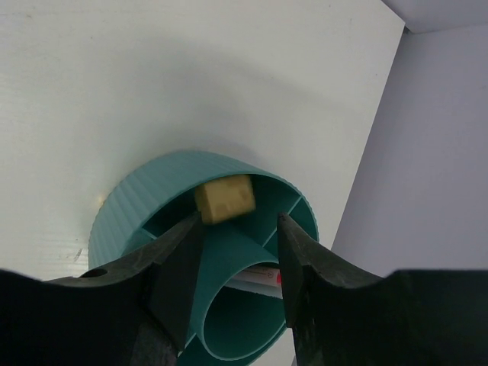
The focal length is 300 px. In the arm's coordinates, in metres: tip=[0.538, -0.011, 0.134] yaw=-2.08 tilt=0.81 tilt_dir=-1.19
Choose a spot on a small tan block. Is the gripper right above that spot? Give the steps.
Small tan block: at (226, 197)
Going straight down, the gripper lands at: (219, 206)
Error right in the image ≈ 0.005 m
Error up in the image ≈ 0.003 m
Image right, in the arm's axes = (cos(yaw), sin(yaw)) = (cos(-2.08), sin(-2.08)) = (-0.487, -0.873)
Image up, in the arm's axes = (-sin(yaw), cos(yaw)) = (0.873, -0.487)
Move = error right * image right + error up * image up = 0.005 * (-0.487, -0.873) + 0.003 * (0.873, -0.487) = (0.000, -0.006) m
New position = tip + move = (0.538, -0.011) + (0.000, -0.006) = (0.538, -0.017) m
Distance to move = sqrt(0.000^2 + (-0.006)^2) = 0.006 m
Lined up (within 0.02 m)? 0.006 < 0.02, so yes
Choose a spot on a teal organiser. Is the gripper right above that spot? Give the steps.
Teal organiser: at (236, 324)
Going straight down, the gripper lands at: (219, 206)
Error right in the image ≈ 0.008 m
Error up in the image ≈ -0.082 m
Image right, in the arm's axes = (cos(yaw), sin(yaw)) = (cos(-2.08), sin(-2.08)) = (-0.487, -0.873)
Image up, in the arm's axes = (-sin(yaw), cos(yaw)) = (0.873, -0.487)
Move = error right * image right + error up * image up = 0.008 * (-0.487, -0.873) + (-0.082) * (0.873, -0.487) = (-0.075, 0.033) m
New position = tip + move = (0.538, -0.011) + (-0.075, 0.033) = (0.463, 0.022) m
Distance to move = sqrt((-0.075)^2 + 0.033^2) = 0.082 m
Lined up (within 0.02 m)? 0.082 >= 0.02, so no
